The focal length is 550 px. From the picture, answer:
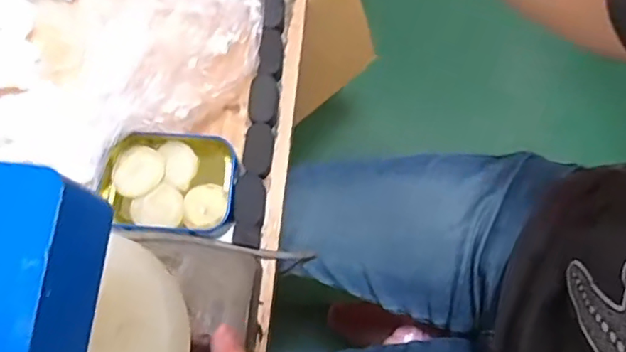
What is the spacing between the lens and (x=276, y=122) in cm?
41.2

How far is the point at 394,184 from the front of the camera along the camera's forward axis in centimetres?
53.4

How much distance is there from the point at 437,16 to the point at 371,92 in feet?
0.687

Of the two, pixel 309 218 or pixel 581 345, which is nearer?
pixel 581 345

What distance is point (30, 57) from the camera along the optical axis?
43.2 cm

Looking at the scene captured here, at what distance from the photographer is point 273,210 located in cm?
40.1

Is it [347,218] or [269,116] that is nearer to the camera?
[269,116]

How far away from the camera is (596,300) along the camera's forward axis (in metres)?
0.357

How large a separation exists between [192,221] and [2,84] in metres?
0.187

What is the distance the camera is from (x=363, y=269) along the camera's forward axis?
0.545 m

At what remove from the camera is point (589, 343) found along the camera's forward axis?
14.27 inches

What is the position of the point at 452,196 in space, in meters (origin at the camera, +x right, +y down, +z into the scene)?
(0.134, 0.020, 0.526)

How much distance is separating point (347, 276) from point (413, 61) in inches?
30.55

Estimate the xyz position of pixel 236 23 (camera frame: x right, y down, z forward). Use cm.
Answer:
(-5.8, -11.6, 41.8)

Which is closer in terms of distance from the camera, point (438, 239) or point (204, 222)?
point (204, 222)

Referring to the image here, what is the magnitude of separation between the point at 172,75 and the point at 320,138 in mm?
778

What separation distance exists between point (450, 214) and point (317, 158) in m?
0.683

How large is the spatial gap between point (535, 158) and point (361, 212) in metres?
0.196

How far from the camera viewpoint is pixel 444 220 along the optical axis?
521 millimetres

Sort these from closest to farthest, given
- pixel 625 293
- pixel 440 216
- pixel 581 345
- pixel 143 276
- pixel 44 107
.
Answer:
1. pixel 143 276
2. pixel 625 293
3. pixel 581 345
4. pixel 44 107
5. pixel 440 216

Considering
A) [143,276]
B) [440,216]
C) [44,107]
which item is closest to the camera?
[143,276]

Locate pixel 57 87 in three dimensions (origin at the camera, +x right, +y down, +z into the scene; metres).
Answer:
(-0.196, -0.068, 0.422)

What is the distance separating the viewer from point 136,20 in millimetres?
435
